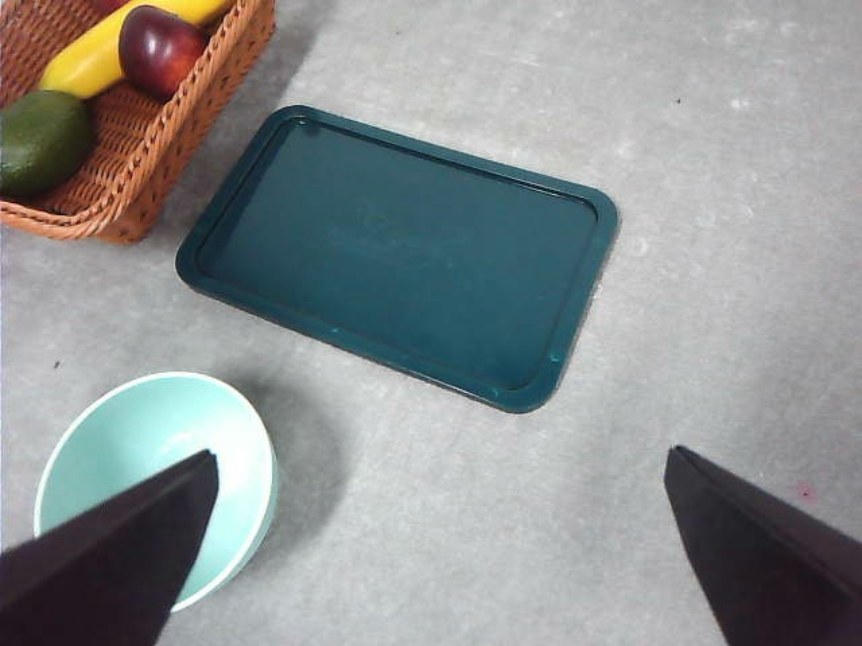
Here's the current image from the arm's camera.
How far should I advance the hand so its fingertips are level with the dark green tray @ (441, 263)? A rough figure will do. Answer: 0.29 m.
Along the hand's own axes, what displacement gets it to the avocado? A rough figure will do. Answer: Left by 0.28 m, up by 0.04 m, forward by 0.34 m.
how far r the fingers from the teal bowl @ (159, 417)
A rough figure will do. Answer: 0.28 m.
